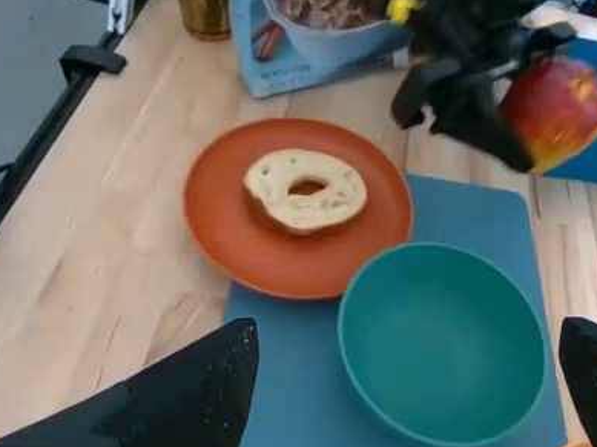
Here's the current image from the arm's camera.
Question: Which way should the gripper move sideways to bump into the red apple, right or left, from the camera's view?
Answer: right

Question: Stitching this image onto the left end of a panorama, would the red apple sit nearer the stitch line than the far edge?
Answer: yes

